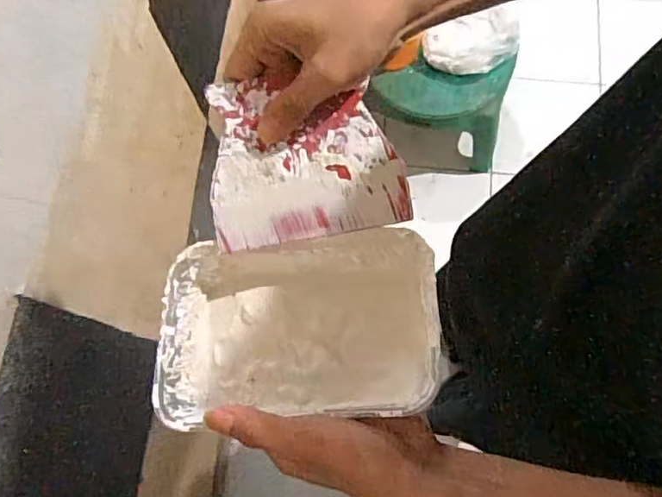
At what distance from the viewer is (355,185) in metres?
0.368

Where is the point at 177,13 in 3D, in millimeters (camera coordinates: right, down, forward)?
(-281, -431, 1063)

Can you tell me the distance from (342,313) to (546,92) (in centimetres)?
139.9

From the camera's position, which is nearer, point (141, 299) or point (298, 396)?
point (298, 396)

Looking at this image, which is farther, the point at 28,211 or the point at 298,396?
the point at 28,211

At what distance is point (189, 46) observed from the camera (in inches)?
43.40

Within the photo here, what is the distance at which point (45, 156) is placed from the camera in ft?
1.778

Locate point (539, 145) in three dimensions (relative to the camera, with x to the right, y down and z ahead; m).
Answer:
(0.589, -0.291, 1.578)

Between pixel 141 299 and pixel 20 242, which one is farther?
pixel 141 299

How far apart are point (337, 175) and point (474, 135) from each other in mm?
1052

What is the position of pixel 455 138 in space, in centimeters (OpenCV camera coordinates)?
(32.2, -28.4, 145.4)

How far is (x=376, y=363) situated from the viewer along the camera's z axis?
36.4 cm

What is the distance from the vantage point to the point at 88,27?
58.6 centimetres

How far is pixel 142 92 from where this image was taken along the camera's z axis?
73.6 cm

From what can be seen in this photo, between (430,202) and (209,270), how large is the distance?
1.141 m

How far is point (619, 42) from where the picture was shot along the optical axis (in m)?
1.484

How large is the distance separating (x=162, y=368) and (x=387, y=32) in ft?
0.810

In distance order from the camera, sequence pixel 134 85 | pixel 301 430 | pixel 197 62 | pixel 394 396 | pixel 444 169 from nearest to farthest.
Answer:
1. pixel 301 430
2. pixel 394 396
3. pixel 134 85
4. pixel 197 62
5. pixel 444 169

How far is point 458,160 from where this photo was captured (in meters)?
1.470

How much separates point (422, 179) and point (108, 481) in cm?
102.8

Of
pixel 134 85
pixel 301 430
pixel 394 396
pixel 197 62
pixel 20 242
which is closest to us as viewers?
pixel 301 430

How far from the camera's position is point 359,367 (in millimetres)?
365

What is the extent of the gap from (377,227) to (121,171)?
44.2 centimetres
